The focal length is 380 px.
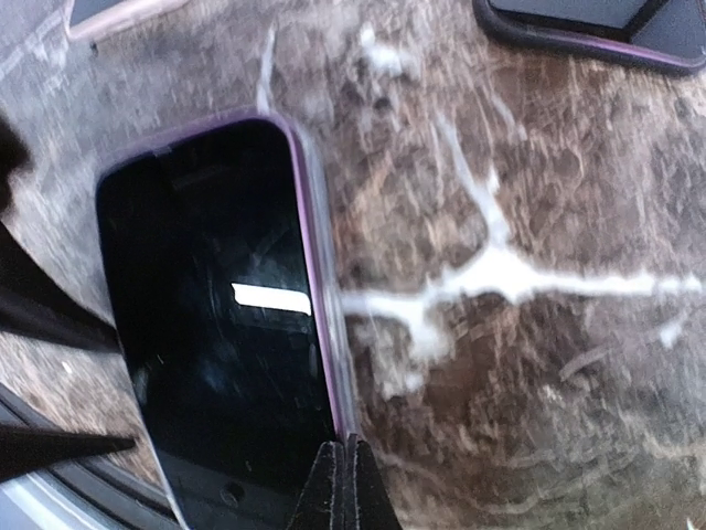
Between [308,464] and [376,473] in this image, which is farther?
[308,464]

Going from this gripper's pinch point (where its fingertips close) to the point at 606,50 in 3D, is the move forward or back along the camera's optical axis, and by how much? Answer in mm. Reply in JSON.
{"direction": "back", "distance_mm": 24}

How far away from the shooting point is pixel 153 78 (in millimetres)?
116

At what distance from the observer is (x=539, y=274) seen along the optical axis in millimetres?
89

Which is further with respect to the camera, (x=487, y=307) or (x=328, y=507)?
(x=487, y=307)

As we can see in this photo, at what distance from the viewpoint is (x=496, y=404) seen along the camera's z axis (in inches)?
3.72

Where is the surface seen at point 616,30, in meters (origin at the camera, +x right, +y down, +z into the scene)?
(0.072, -0.062, 0.068)

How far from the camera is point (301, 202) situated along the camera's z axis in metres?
0.093

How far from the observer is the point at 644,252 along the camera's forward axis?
0.080 meters

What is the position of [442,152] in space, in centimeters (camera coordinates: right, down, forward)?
(2.6, -2.9, 9.3)

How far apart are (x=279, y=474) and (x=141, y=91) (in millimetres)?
142

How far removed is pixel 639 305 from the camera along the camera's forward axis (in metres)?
0.082

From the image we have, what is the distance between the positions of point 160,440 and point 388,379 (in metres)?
0.083

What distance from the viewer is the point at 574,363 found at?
0.088m

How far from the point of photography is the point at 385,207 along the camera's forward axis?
99 mm

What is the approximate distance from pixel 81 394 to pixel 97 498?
6.8 cm

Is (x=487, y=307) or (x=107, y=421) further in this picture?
(x=107, y=421)

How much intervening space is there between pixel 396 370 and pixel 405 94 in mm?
75

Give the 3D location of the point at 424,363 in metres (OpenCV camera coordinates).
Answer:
(0.022, 0.027, 0.099)

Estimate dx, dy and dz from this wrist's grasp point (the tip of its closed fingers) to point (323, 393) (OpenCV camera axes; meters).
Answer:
(-0.005, -0.018, 0.004)

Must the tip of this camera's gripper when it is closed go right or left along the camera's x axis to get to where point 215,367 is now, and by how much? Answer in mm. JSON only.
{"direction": "left", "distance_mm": 38}

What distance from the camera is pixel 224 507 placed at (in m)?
0.110

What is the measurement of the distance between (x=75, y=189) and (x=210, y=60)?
0.266 ft

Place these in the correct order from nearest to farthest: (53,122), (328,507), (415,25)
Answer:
(328,507), (415,25), (53,122)

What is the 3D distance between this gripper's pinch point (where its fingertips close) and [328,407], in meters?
0.015

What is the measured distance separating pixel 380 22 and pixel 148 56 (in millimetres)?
88

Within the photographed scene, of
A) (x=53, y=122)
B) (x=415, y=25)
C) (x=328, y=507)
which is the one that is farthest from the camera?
(x=53, y=122)
